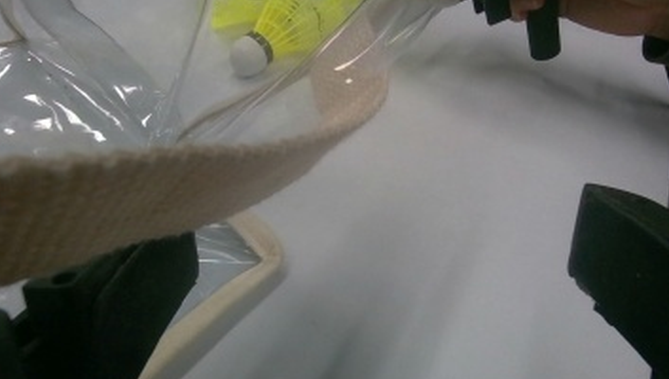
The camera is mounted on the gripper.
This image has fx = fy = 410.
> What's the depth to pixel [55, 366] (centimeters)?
6.1 centimeters
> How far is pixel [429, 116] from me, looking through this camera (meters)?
0.276 meters
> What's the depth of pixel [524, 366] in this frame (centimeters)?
16.6 centimeters
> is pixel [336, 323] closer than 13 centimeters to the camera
no
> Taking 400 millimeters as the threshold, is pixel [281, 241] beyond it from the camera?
no
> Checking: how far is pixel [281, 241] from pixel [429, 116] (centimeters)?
14.5 centimeters
